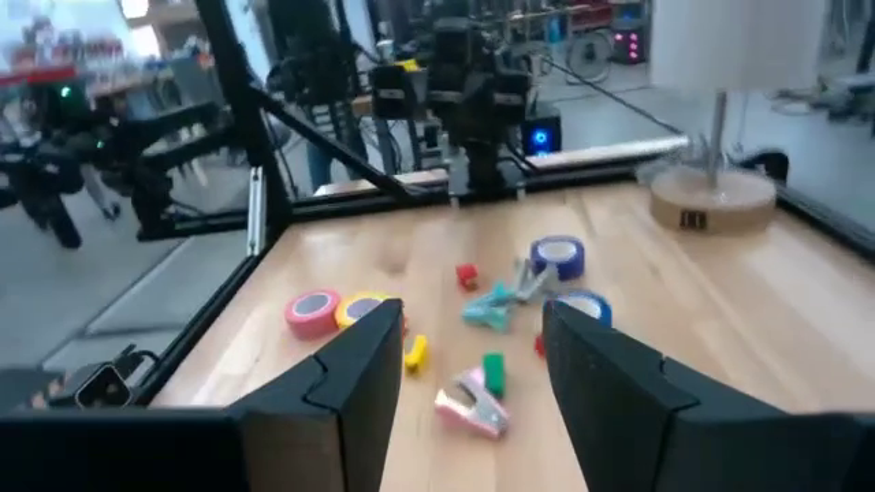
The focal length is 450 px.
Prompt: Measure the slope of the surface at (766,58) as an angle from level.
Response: 80 deg

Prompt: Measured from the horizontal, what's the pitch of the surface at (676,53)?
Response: 89 deg

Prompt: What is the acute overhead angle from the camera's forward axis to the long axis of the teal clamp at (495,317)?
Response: 51 deg

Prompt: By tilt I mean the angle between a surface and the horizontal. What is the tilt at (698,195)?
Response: 4 deg

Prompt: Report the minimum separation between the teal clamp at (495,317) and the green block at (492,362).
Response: 5 cm

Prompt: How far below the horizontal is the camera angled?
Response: 27 deg

